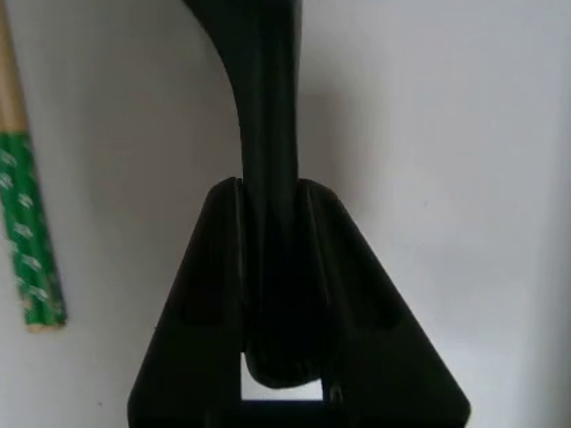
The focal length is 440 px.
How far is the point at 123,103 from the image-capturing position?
0.16 meters

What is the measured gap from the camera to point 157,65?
0.523ft

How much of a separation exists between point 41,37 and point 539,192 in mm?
203

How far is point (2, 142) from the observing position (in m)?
0.15

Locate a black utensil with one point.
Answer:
[261,84]

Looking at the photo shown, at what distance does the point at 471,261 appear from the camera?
0.19m

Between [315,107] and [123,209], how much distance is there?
8.4 centimetres

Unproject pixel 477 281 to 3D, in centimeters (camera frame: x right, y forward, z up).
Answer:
(7.9, 19.3, -2.8)

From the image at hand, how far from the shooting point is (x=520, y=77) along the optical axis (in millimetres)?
176

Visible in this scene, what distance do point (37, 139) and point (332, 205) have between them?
0.12 meters

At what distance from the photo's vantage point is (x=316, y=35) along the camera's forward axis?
0.536ft

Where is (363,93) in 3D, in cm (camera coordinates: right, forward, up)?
(2.9, 17.1, 4.6)

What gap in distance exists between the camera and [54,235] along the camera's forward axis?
0.17m

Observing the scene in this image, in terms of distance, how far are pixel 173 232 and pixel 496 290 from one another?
13.5 cm

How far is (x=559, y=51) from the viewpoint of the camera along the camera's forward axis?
177 mm
